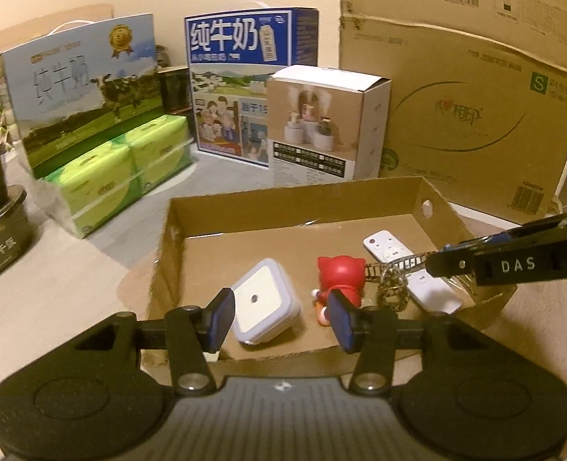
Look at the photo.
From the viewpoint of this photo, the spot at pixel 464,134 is 368 millimeters away.
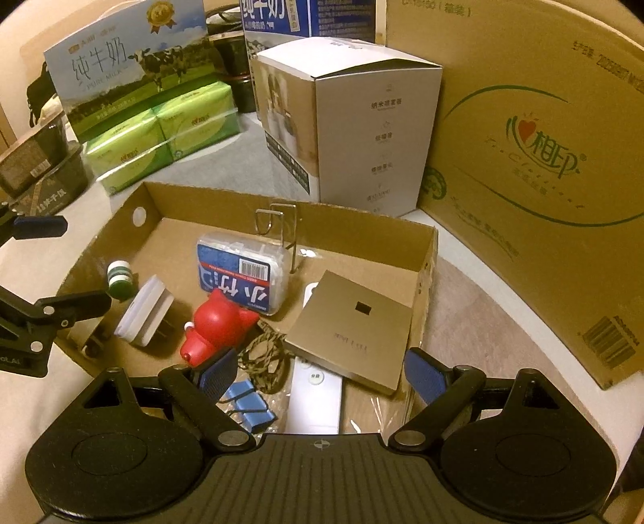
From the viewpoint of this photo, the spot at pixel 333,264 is 295 millimeters away.
